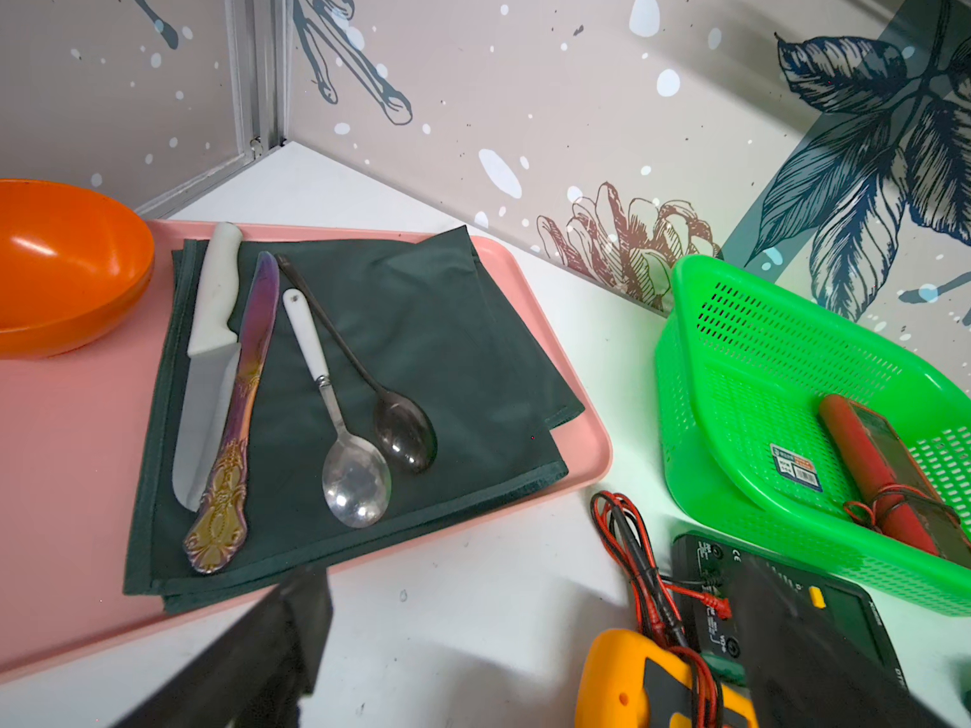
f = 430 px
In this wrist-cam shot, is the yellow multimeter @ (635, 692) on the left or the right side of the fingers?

right

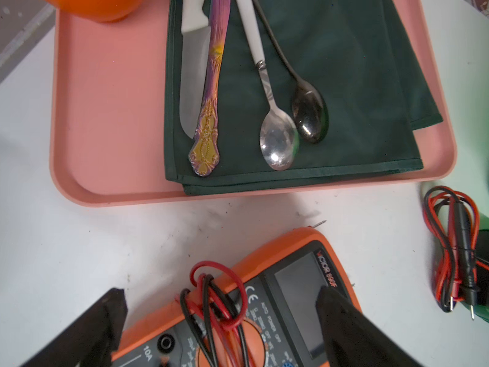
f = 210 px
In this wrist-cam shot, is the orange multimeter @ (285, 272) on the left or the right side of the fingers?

right

